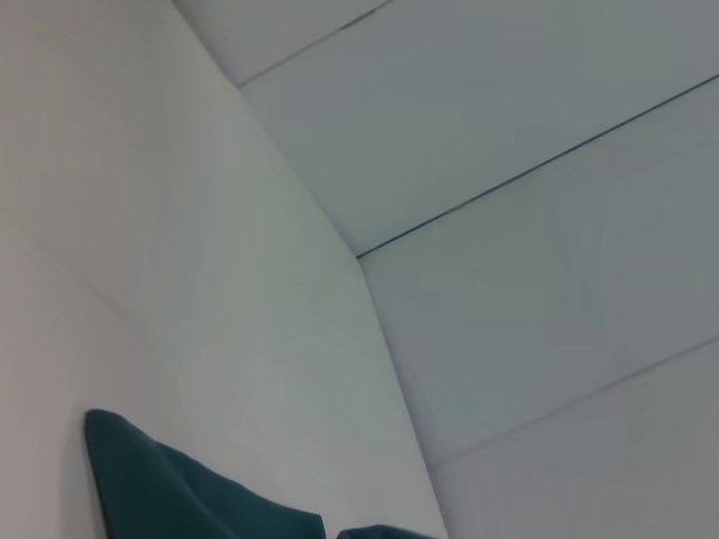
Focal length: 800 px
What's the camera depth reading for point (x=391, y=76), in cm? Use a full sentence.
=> The picture puts point (x=391, y=76) at a depth of 104.0cm.
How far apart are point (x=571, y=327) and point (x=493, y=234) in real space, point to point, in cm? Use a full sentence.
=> The segment joining point (x=571, y=327) and point (x=493, y=234) has a length of 20.1cm.
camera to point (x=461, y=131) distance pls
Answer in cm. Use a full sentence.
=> Measured from the camera, point (x=461, y=131) is 113.6cm away.
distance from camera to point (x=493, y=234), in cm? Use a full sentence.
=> Point (x=493, y=234) appears at a camera distance of 119.3cm.
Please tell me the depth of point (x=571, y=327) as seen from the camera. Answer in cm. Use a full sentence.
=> The depth of point (x=571, y=327) is 106.2cm.
